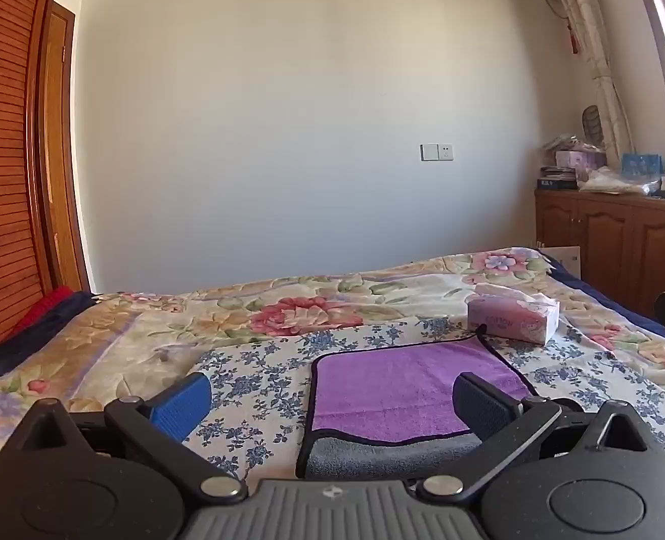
- farthest of the floral bedspread at x=129, y=338 and the spot at pixel x=193, y=308: the spot at pixel x=193, y=308
- purple towel position in the image: x=407, y=389
- pink tissue box pixel: x=513, y=318
